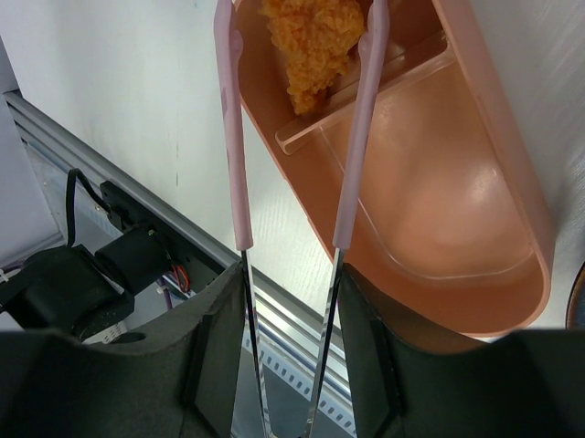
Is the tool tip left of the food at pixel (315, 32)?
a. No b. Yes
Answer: b. Yes
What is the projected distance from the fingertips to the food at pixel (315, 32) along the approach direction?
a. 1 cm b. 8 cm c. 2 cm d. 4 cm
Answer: b. 8 cm
